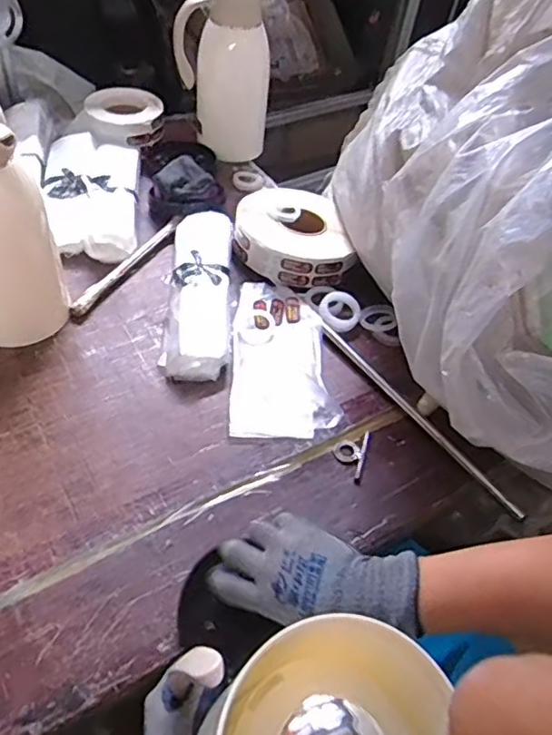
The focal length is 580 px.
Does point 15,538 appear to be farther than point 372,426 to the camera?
No

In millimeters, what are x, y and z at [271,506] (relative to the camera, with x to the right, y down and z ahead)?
(-4, 153, 641)

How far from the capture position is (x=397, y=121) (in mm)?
794

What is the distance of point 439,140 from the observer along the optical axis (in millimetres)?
679

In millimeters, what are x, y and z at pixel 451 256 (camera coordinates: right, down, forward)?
(178, -113, 593)

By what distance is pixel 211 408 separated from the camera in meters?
0.729

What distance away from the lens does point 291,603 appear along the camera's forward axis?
47.2cm

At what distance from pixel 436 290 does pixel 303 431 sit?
0.229 metres

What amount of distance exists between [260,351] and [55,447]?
293mm

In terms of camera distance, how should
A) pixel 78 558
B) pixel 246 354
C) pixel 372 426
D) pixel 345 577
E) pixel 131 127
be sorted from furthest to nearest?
pixel 131 127 → pixel 246 354 → pixel 372 426 → pixel 78 558 → pixel 345 577

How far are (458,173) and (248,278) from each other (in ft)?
1.164

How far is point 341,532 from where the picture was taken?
2.073 ft

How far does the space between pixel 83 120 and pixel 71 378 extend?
58.4 cm

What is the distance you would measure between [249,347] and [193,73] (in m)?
0.596

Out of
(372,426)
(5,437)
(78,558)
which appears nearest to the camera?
(78,558)

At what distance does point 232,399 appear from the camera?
0.740 metres

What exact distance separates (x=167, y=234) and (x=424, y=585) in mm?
679

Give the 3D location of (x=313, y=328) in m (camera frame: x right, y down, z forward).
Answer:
(0.054, -0.056, 0.836)

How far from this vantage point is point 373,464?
0.706 meters

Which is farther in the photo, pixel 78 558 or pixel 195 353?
pixel 195 353

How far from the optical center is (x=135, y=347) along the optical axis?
2.557 feet

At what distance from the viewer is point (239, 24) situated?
3.385 feet

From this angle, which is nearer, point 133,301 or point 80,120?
point 133,301
